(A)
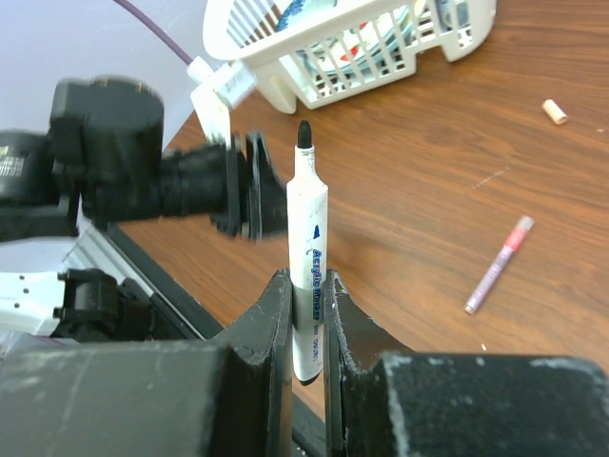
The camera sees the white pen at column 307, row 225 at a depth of 117mm.
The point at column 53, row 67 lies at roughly 582mm from the camera.
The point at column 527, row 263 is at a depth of 383mm.
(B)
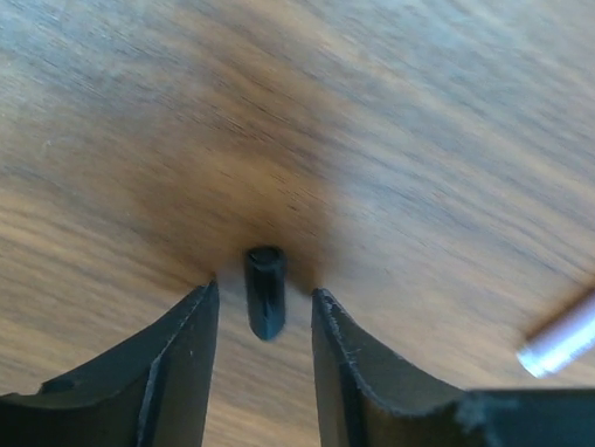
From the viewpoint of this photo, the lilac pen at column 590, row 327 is 160mm away.
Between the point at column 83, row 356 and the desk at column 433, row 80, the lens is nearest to the desk at column 433, row 80.
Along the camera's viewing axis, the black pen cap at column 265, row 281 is 140mm out.
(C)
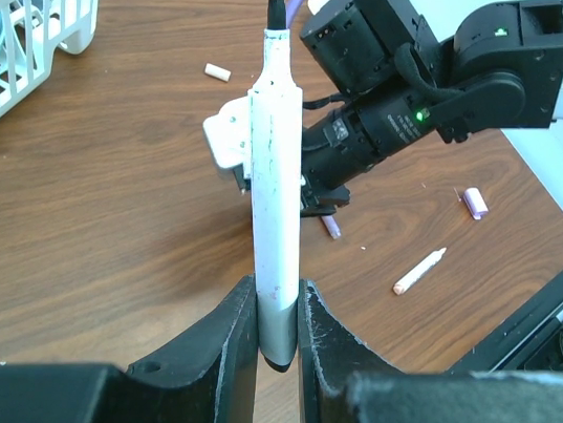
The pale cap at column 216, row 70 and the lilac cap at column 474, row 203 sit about 399mm from each other.
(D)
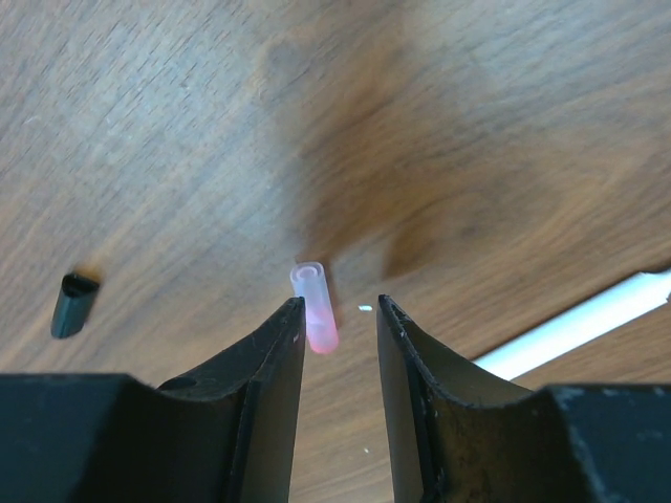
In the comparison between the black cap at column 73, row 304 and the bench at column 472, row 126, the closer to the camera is the bench.
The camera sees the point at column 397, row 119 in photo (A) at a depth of 526mm.
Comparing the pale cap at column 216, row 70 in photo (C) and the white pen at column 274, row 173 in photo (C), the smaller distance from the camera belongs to the white pen.
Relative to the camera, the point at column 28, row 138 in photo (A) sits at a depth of 276mm.
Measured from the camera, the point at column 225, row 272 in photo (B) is 148mm away.
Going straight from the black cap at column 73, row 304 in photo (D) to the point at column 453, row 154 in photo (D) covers 157mm.
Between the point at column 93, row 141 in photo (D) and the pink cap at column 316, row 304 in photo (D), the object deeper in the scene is the pink cap at column 316, row 304 in photo (D).
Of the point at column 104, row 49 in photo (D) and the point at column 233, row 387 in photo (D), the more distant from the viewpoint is the point at column 104, row 49 in photo (D).
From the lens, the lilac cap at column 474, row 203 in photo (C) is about 575mm away.
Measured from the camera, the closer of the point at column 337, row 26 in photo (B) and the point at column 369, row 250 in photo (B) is the point at column 337, row 26 in photo (B).
